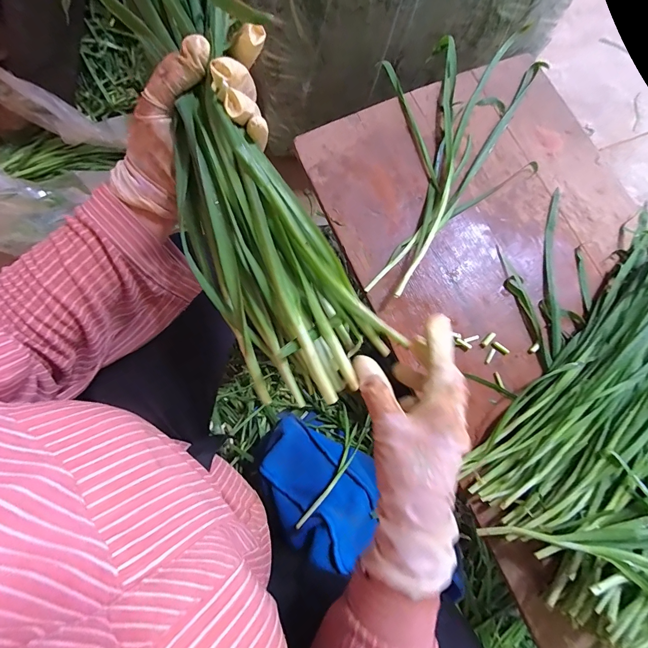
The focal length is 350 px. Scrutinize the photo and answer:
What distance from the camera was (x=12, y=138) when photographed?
86.8 cm

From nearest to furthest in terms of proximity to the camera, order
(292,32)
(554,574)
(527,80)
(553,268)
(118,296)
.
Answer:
1. (118,296)
2. (554,574)
3. (553,268)
4. (527,80)
5. (292,32)

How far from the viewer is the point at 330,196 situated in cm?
52.0

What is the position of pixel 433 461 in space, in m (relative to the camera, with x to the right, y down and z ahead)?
(0.075, 0.094, 0.242)

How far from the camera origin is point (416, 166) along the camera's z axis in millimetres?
527

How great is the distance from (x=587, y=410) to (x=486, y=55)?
634 mm

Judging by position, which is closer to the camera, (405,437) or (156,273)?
(405,437)

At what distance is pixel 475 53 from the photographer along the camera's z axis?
2.094 ft

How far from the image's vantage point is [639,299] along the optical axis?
17.71 inches

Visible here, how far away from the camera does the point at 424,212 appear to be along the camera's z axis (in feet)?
1.65

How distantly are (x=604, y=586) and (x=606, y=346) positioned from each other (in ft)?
0.85

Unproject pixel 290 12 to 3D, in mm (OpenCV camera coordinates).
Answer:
(-56, -522, 592)

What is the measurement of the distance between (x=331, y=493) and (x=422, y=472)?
0.28 m

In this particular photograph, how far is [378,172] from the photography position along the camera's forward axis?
0.53 m

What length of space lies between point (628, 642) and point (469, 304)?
0.37 metres

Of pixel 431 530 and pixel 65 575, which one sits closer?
pixel 65 575

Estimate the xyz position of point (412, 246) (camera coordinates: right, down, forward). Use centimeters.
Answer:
(12.4, -10.8, 49.1)

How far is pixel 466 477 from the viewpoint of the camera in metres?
0.44

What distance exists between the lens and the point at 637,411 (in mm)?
409

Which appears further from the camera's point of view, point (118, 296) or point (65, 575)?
point (118, 296)

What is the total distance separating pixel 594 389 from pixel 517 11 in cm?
63.0

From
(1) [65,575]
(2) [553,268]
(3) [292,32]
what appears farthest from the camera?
(3) [292,32]

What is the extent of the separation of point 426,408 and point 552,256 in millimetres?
374
